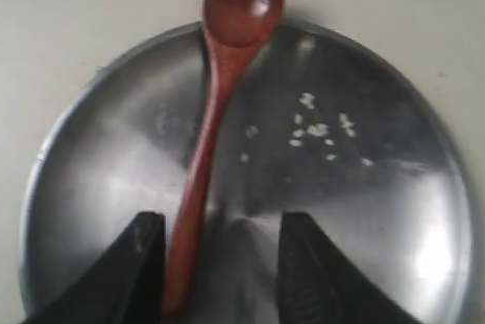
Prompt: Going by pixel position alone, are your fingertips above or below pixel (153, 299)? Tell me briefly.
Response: In the 2D image, the fingertips are above pixel (153, 299).

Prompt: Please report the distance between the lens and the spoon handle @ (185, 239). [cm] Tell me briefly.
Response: Roughly 22.2 centimeters from the viewpoint.

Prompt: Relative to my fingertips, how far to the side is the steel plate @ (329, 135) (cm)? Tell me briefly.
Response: Roughly 5.3 centimeters right for the steel plate.

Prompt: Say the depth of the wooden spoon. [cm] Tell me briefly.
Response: Somewhere near 24.7 centimeters.

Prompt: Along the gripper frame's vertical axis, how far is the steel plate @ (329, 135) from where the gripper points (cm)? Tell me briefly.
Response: You'd move 2.9 centimeters down.

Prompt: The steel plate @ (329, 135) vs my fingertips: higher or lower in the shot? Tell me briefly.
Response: The steel plate @ (329, 135) is higher in the shot.

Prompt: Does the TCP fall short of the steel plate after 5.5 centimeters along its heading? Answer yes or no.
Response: Yes.

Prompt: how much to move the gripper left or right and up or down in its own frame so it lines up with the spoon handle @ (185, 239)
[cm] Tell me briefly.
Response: Go 1.7 centimeters left and 5.7 centimeters down.

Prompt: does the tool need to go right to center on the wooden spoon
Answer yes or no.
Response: Yes.

